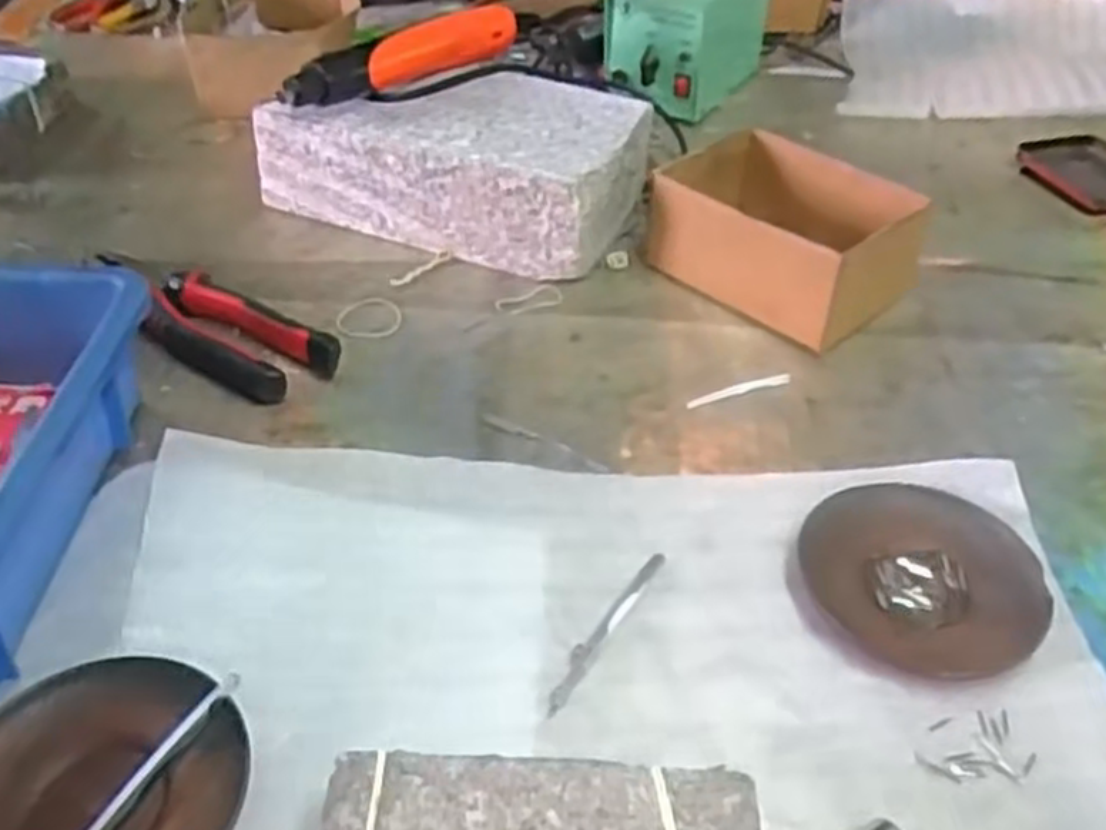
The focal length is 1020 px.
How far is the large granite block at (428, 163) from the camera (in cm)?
73.9
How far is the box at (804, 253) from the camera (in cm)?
68.9
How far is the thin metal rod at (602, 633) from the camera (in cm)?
47.2
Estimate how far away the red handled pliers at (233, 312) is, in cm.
62.5
